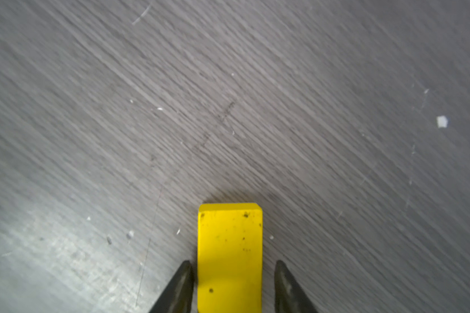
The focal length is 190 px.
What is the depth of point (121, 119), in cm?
9.6
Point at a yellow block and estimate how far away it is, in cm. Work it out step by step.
Position in the image: (230, 223)
Opposite edges: (197, 266), (261, 266)
Size in pixels = 261 - 197 = 64 px
Physical size ~ 2.6 cm
Distance from the camera = focal length * physical size / size in pixels = 190 * 2.6 / 64 = 7.7 cm
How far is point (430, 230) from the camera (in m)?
0.11
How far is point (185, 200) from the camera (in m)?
0.10
